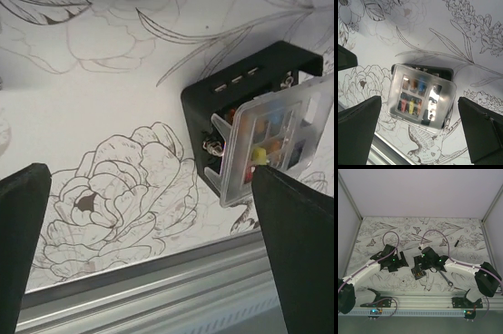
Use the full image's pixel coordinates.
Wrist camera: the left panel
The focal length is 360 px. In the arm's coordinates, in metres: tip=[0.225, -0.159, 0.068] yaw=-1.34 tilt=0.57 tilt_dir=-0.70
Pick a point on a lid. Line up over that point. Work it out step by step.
Lid: pixel (285, 136)
Spot straight below the gripper: (89, 105)
Error right in the image ≈ 0.117 m
Error up in the image ≈ -0.033 m
Image right, in the arm's axes = (cos(yaw), sin(yaw)) = (cos(-1.34), sin(-1.34)) = (0.229, -0.973)
Image up, in the arm's axes = (-sin(yaw), cos(yaw)) = (0.973, 0.229)
Move = error right · image right + error up · image up = 0.117 · (0.229, -0.973) + (-0.033) · (0.973, 0.229) = (-0.005, -0.121) m
Goal = tip + move = (0.225, -0.159) + (-0.005, -0.121) = (0.220, -0.280) m
Length of the move = √((-0.005)² + (-0.121)²) = 0.121 m
Lined up before moving (within 0.02 m)? 0.121 ≥ 0.02, so no
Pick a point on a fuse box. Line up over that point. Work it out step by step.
Fuse box: pixel (262, 127)
Spot straight below the gripper: (89, 105)
Error right in the image ≈ 0.092 m
Error up in the image ≈ -0.018 m
Image right, in the arm's axes = (cos(yaw), sin(yaw)) = (cos(-1.34), sin(-1.34)) = (0.229, -0.973)
Image up, in the arm's axes = (-sin(yaw), cos(yaw)) = (0.973, 0.229)
Move = error right · image right + error up · image up = 0.092 · (0.229, -0.973) + (-0.018) · (0.973, 0.229) = (0.004, -0.094) m
Goal = tip + move = (0.225, -0.159) + (0.004, -0.094) = (0.229, -0.253) m
Length of the move = √(0.004² + (-0.094)²) = 0.094 m
Lined up before moving (within 0.02 m)? 0.094 ≥ 0.02, so no
